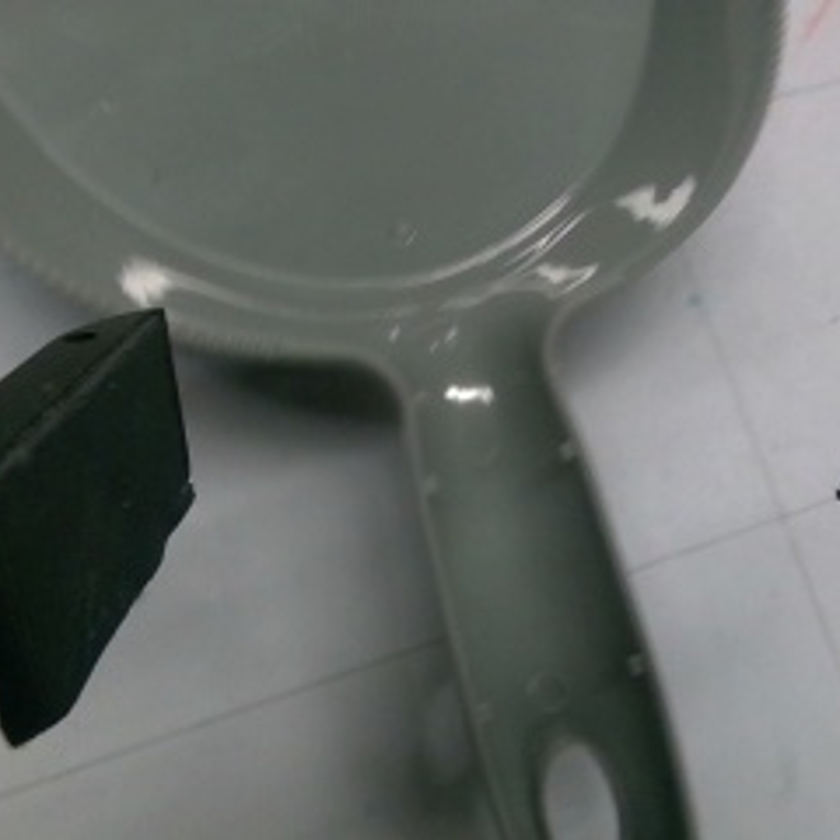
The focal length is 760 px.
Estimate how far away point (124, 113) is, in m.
0.156
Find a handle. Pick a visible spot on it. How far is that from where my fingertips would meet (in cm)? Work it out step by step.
Where the fingertips would meet: at (506, 387), depth ~ 10.8 cm
Handle: at (540, 628), depth ~ 12.0 cm
Ahead = object depth - fingertip depth = 12.0 - 10.8 = 1.2 cm
Right of the fingertips ~ 0.6 cm
Down from the fingertips ~ 3.7 cm
Distance = sqrt(ahead**2 + right**2 + down**2) = sqrt(1.2**2 + 0.6**2 + 3.7**2) = 3.9 cm
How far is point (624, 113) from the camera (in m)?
0.174
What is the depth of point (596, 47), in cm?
17.6
